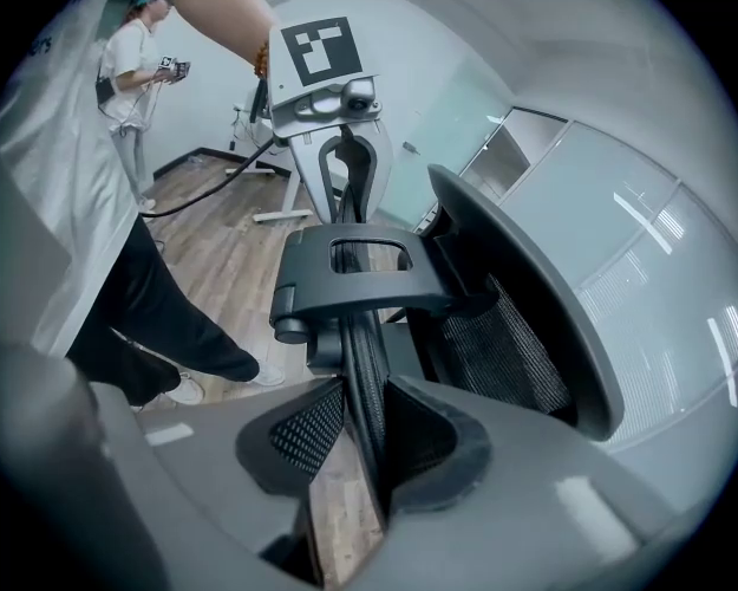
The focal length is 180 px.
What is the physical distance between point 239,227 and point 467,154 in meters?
3.071

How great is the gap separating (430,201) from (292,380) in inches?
120.34

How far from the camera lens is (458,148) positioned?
1.960 meters

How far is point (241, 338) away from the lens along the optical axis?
919mm

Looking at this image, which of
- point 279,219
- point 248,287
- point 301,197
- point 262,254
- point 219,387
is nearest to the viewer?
point 219,387

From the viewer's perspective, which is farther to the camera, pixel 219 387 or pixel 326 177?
pixel 219 387

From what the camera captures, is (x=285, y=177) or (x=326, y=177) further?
(x=285, y=177)

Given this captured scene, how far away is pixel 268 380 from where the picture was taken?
87.3 cm

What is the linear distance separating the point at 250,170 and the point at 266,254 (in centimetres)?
147.7

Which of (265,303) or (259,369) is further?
(265,303)

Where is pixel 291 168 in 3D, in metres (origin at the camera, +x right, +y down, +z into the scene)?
(-1.107, -1.798, 2.102)

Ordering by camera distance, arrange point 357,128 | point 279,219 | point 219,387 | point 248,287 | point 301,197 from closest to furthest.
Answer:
point 357,128 → point 219,387 → point 248,287 → point 279,219 → point 301,197

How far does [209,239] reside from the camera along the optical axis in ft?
3.663

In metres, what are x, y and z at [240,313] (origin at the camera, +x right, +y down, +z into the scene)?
(-0.814, 0.118, 0.990)

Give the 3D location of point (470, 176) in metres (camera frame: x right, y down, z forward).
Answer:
(1.634, -1.908, 2.332)

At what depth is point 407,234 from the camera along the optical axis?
5.18 inches

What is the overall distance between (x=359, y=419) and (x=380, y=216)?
3.065 metres

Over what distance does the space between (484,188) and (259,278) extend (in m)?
3.424

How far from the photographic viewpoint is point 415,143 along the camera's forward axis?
6.361 ft

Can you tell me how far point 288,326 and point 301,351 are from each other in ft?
3.591

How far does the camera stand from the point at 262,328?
1025 mm

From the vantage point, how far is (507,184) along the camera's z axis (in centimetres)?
222.7

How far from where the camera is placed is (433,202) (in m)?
2.701
